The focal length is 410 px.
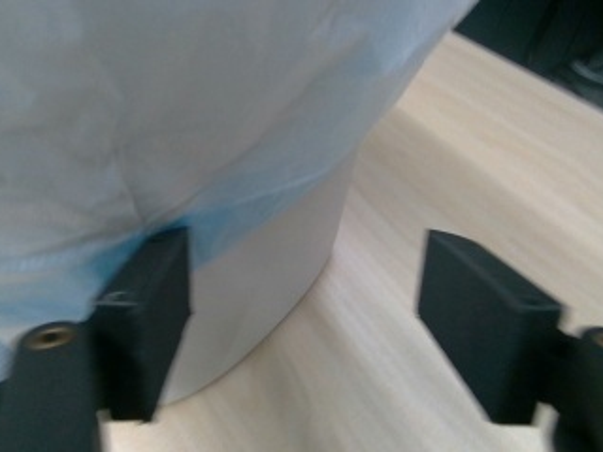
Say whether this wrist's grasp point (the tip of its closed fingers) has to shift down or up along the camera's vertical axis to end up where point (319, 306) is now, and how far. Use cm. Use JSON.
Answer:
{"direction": "down", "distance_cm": 3.8}

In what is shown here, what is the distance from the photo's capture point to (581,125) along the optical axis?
0.350 m

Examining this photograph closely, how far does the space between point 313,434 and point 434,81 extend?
1.038ft

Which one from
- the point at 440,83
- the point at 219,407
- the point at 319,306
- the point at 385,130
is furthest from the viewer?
the point at 440,83

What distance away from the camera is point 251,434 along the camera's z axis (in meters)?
0.186

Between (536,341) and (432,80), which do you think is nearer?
(536,341)

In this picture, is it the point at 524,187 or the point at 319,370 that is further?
the point at 524,187

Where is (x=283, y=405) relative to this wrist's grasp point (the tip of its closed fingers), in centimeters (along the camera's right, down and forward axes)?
(-0.8, 7.9, 8.2)

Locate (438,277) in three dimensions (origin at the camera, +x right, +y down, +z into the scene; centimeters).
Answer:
(3.1, 1.2, 9.7)

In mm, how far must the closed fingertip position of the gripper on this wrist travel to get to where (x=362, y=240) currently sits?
154

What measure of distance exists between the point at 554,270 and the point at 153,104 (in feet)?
0.856

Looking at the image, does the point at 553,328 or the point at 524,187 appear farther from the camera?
the point at 524,187

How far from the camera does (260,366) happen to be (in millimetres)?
206

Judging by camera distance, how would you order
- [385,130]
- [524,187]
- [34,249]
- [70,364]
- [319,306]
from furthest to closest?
[385,130], [524,187], [319,306], [34,249], [70,364]

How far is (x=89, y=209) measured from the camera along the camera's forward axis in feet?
0.250

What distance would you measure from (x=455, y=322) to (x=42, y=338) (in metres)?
0.079

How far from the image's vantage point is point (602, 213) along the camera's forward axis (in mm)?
289

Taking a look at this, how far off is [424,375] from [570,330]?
0.087m

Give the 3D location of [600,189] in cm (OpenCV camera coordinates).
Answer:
(20.7, -2.6, 30.4)

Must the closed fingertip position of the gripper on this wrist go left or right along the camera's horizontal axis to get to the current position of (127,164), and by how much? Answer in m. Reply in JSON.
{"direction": "left", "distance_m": 0.032}

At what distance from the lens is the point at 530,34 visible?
137.4 cm

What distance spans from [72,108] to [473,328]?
83mm

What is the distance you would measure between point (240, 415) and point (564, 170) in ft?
0.931

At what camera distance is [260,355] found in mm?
209

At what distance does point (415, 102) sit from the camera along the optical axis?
358 mm

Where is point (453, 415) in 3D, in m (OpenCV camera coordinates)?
(0.071, 0.089, 0.199)

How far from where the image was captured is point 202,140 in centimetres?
8.3
